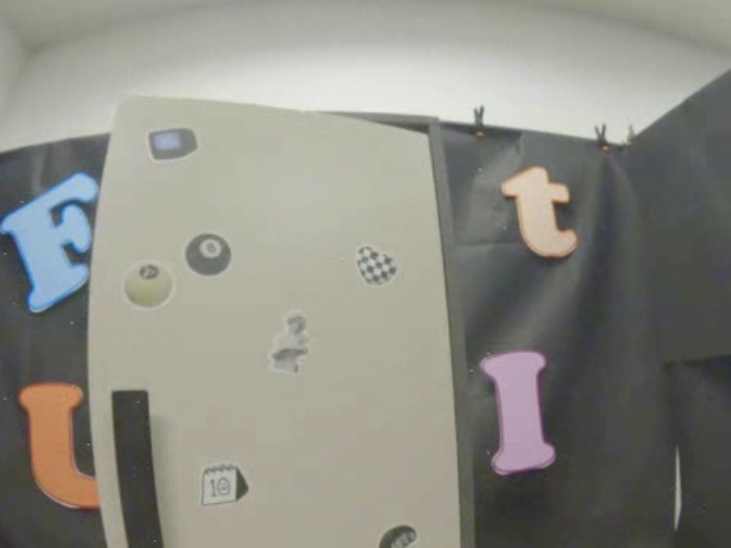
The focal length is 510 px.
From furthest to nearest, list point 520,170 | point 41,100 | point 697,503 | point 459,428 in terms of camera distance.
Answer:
point 41,100, point 520,170, point 697,503, point 459,428

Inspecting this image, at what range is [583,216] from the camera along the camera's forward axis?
1.17 meters

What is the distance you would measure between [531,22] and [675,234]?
4.681 feet

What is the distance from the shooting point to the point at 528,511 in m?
0.95

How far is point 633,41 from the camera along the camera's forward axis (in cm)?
190.0

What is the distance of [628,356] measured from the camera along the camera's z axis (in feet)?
3.46

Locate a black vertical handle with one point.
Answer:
(136, 469)

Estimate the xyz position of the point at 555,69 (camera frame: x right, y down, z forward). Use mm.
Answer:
(708, -957, 1759)

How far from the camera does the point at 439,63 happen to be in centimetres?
174.1

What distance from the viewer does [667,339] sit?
1.05 meters

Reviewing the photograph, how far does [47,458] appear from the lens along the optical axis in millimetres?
840

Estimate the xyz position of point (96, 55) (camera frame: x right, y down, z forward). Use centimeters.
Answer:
(-112.7, -117.1, 181.0)

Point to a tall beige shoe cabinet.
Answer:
(294,430)

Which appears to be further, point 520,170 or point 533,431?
point 520,170

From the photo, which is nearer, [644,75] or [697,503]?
[697,503]

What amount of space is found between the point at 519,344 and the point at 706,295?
44.6 centimetres

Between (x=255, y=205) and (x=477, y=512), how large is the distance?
0.87 m

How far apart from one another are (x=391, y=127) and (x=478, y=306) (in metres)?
0.63

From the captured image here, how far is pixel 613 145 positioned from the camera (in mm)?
1248
